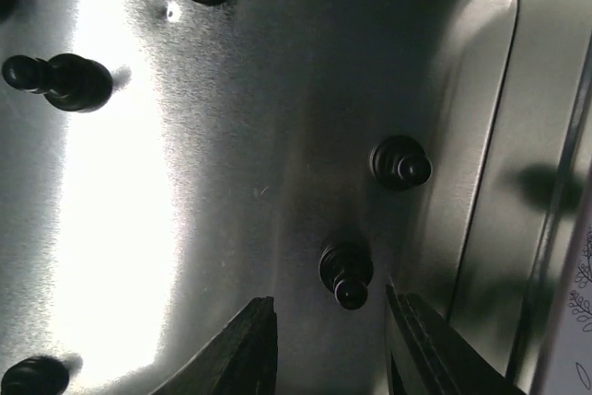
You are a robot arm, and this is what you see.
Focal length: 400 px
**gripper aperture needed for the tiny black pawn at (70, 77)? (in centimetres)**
1.4 centimetres wide.

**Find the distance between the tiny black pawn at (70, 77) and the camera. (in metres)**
It's 0.103 metres away.

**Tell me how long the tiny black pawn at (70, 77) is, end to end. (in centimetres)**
Probably 2.6 centimetres.

